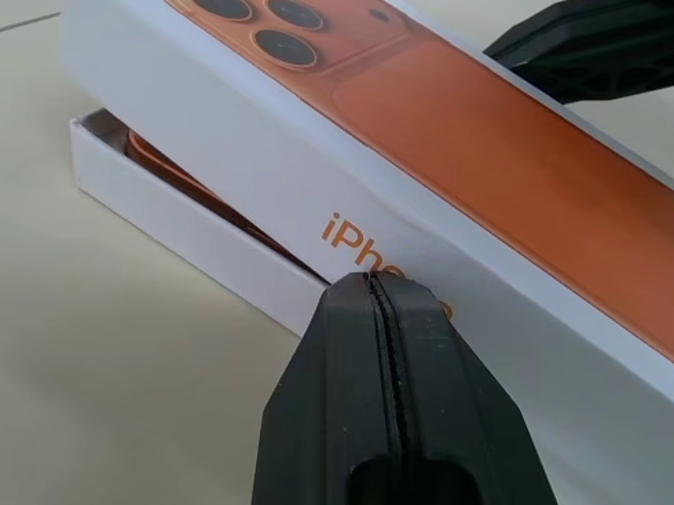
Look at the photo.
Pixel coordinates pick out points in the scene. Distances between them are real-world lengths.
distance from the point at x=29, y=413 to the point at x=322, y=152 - 78 millimeters
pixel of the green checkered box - no green checkered box in this image
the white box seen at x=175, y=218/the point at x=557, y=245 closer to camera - the point at x=557, y=245
